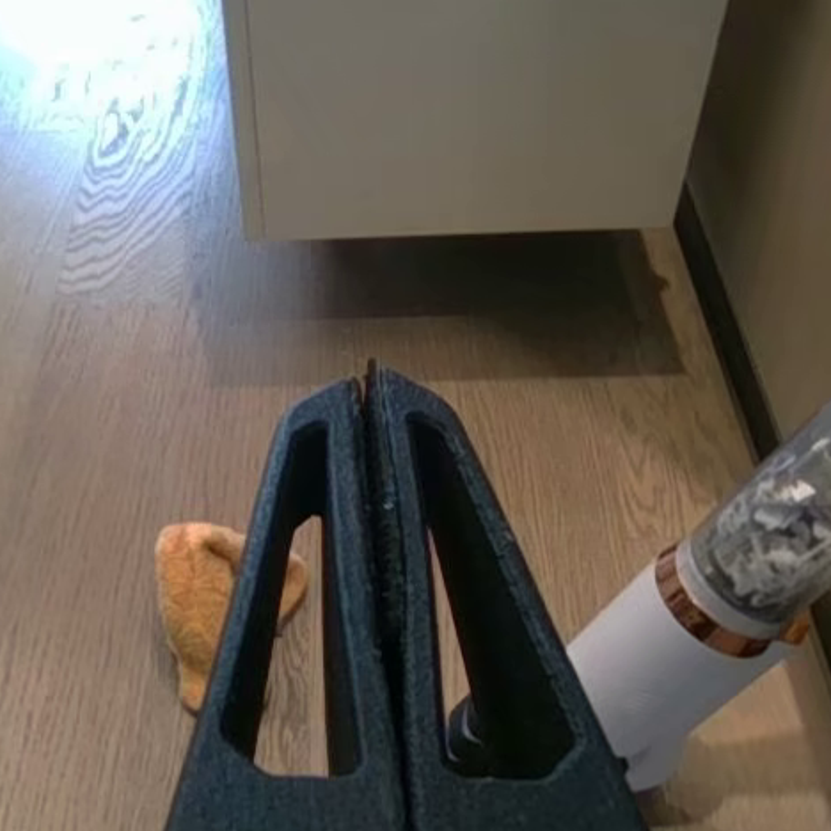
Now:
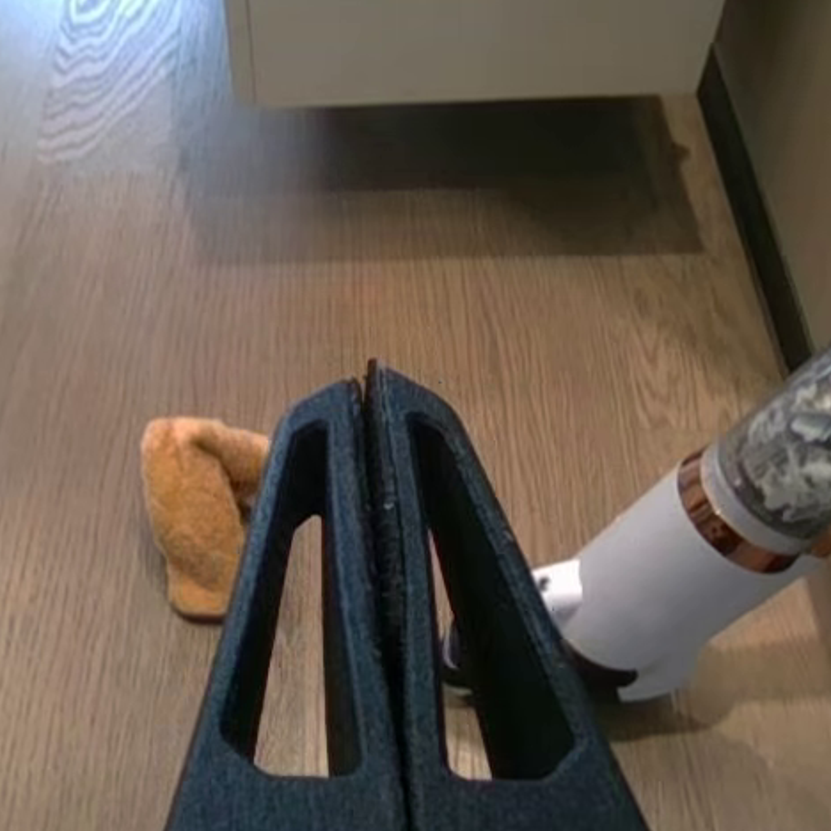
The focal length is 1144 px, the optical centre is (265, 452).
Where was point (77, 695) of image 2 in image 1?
[90, 788]
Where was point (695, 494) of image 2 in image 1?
[671, 584]
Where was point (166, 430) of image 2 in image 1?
[179, 534]
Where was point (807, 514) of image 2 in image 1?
[773, 598]
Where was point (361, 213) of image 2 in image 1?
[362, 339]
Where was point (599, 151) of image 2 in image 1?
[584, 282]
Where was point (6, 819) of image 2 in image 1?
out of view
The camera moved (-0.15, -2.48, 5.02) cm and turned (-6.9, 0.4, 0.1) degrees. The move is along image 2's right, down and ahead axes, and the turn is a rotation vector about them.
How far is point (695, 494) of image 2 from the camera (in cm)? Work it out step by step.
Match in image 1: (671, 584)
Lens distortion: small
Corrected for the turn = (671, 584) rotated by (6.9, -0.4, -0.1) degrees = (660, 445)
Shift in y = 445 - 494 = -49 px
Pixels from centre = 445 - 452 = -7 px
Depth = (focal length · move down - pixels from centre · move ahead) / shift = (1144 · (-2.48) - (-7) · 5.02) / (-49) = (-2837.12 - (-35.14)) / (-49) = -2801.98 / (-49) = 57.2 cm
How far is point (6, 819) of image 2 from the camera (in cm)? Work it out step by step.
Match in image 1: out of view, so can't triangulate
Estimated depth ≈ 71.8 cm
